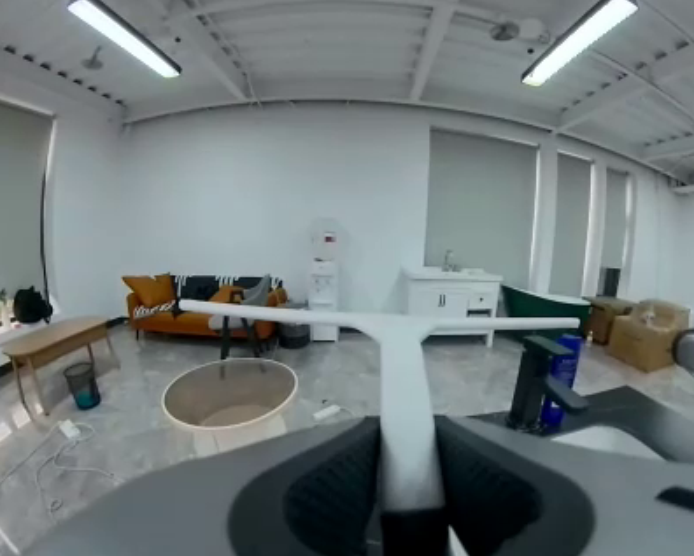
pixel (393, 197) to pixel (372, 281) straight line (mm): 960
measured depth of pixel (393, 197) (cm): 280.7
